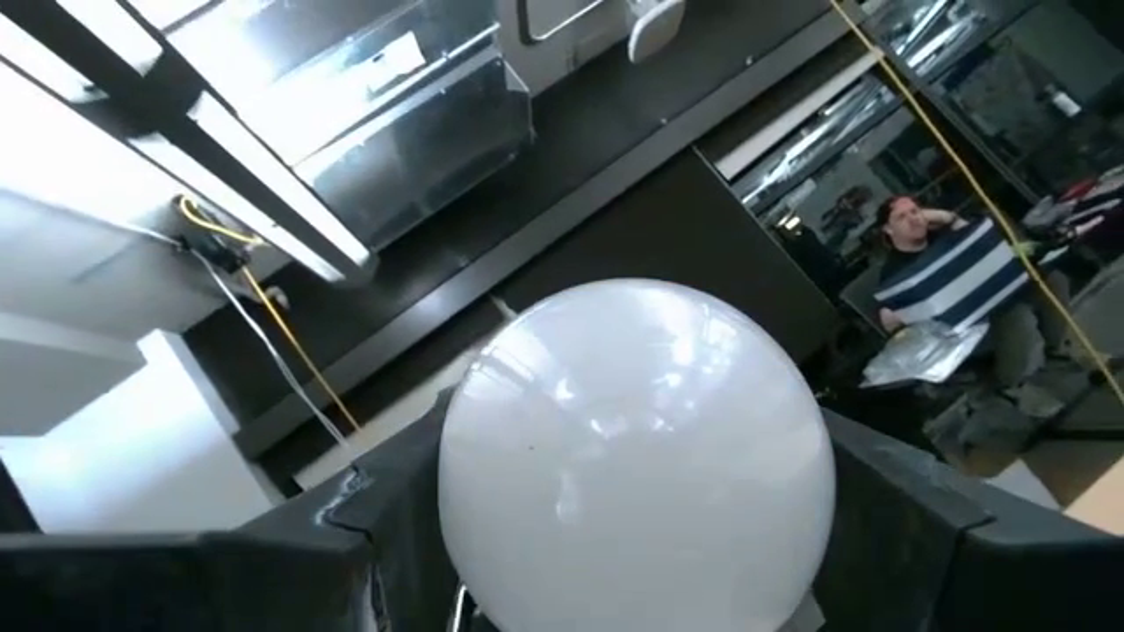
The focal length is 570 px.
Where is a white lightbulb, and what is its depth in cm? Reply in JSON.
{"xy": [638, 497], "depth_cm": 7.2}
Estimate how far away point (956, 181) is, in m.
3.723
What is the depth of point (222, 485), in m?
2.497
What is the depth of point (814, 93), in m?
3.918
